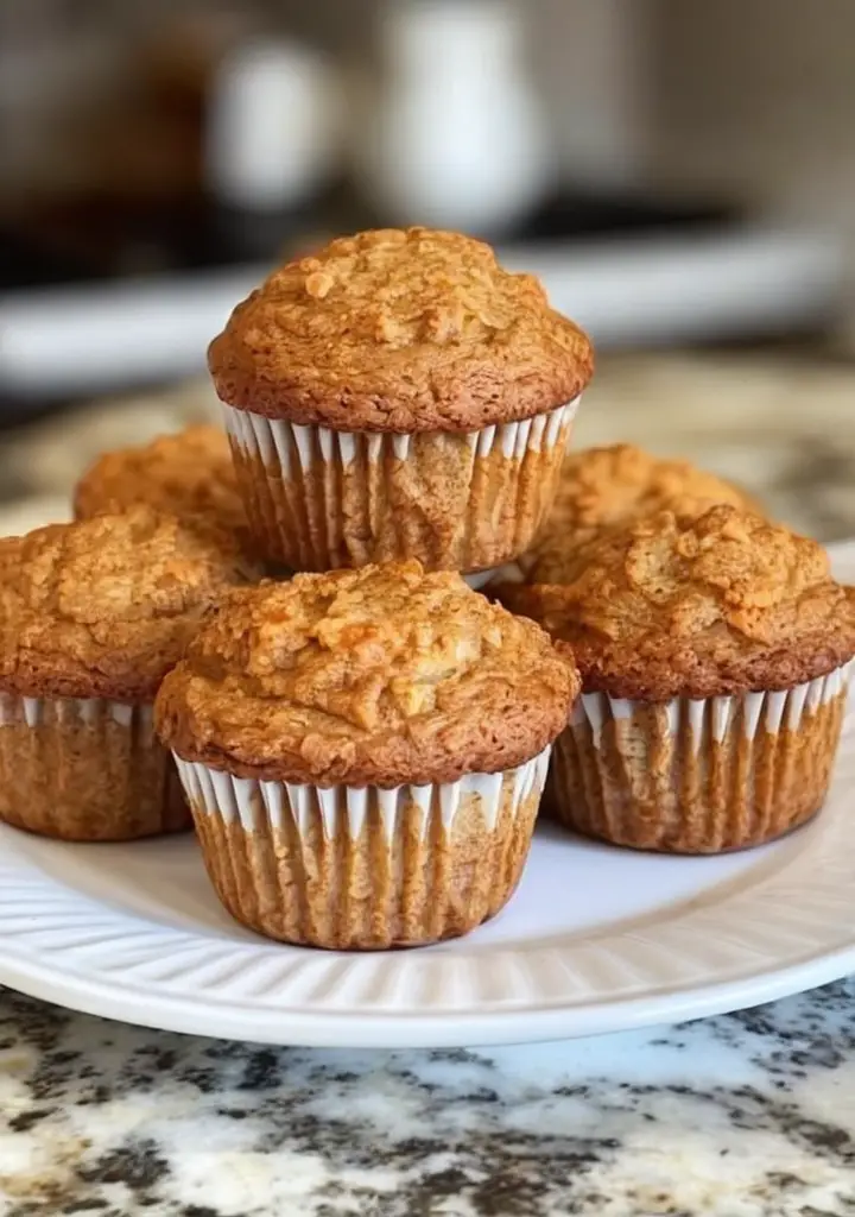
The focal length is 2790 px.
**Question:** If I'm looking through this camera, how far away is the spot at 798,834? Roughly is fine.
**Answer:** 0.55 m.

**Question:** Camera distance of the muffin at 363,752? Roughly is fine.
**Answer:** 0.49 m.

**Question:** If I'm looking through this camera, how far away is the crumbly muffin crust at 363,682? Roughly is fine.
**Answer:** 0.49 m.

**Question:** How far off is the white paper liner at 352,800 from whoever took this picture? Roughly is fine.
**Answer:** 0.50 m.

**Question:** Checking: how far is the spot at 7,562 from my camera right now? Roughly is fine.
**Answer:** 0.56 m.

